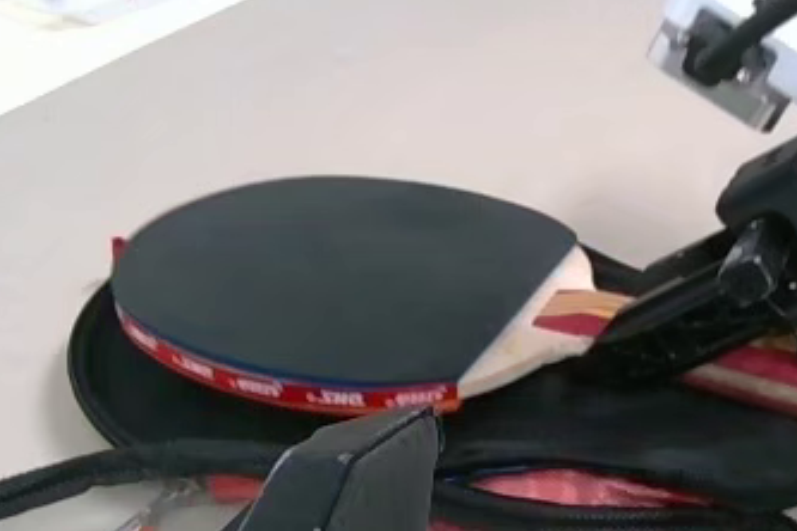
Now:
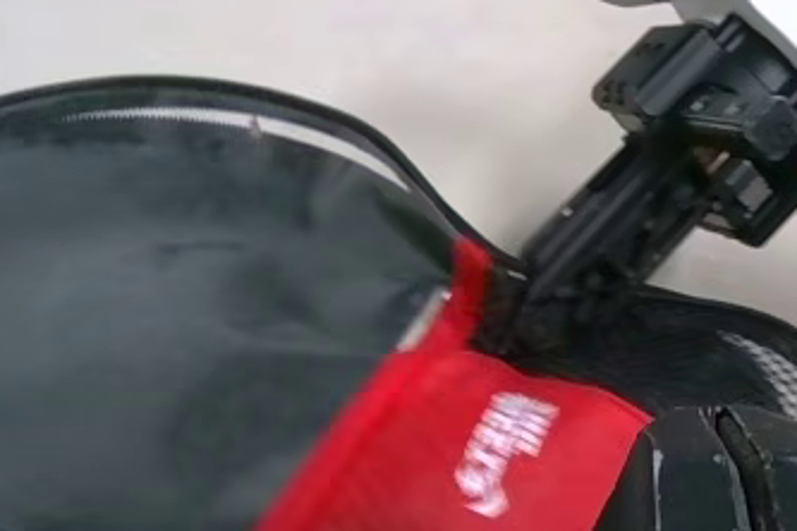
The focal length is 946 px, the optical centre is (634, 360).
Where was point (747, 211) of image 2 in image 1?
moved
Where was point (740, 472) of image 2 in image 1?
on the gripper
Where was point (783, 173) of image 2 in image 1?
moved
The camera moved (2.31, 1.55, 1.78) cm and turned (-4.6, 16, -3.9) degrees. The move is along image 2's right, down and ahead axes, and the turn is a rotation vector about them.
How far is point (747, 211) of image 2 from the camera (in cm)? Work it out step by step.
In image 1: it moved, so can't triangulate
Depth by eye ≈ 26.4 cm
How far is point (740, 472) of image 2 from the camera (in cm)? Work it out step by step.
In image 1: it moves with the camera, so can't triangulate
Depth by eye ≈ 7.8 cm
